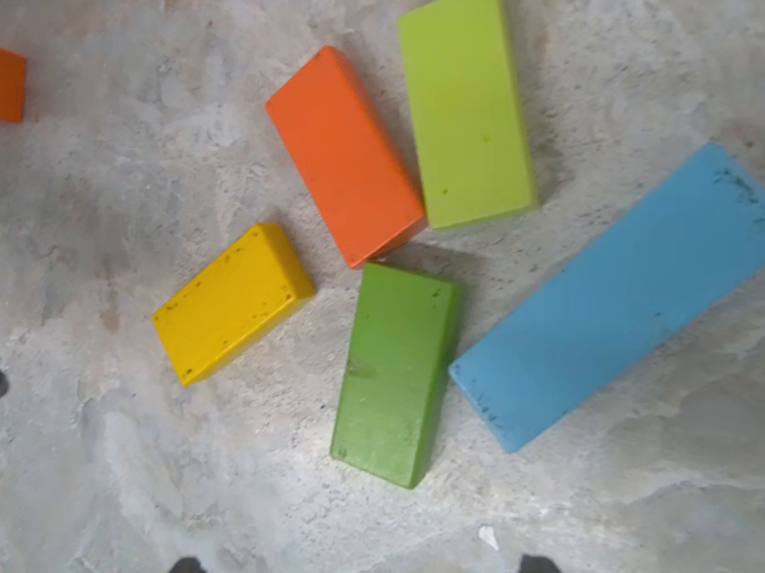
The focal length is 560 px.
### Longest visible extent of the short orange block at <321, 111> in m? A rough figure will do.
0.06 m

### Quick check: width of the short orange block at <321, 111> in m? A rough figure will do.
0.03 m

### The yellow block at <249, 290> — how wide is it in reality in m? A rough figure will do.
0.03 m

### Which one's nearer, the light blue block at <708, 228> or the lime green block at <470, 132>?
The light blue block

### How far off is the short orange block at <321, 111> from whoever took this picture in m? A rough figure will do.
0.18 m

